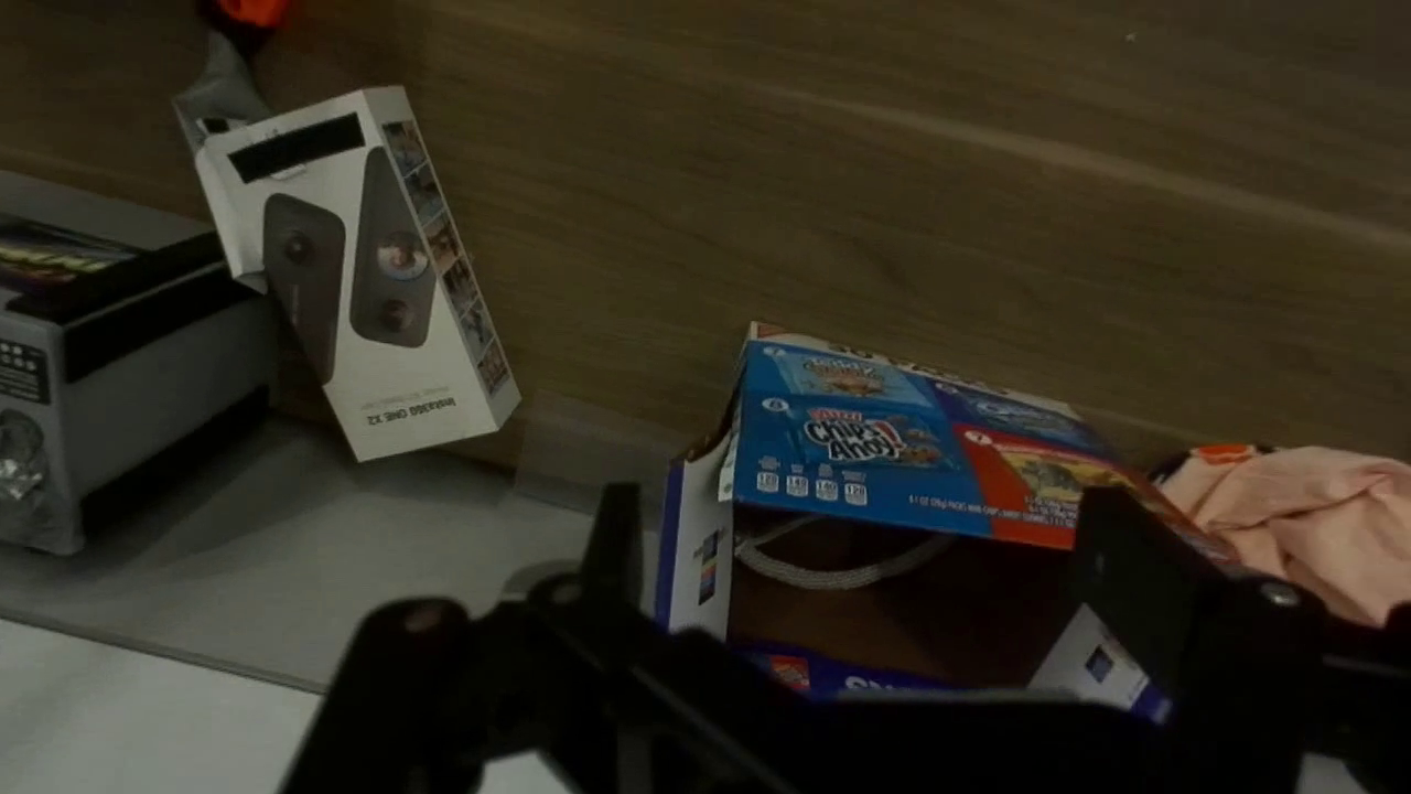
(1) Would a 65 millimeters slot accommodate the carton widthwise?
Solution: Nope
(2) How long is the carton at its longest point in millimetres?
Solution: 235 millimeters
(3) Which of the two, the carton or the box, is further from the camera?
Solution: The carton
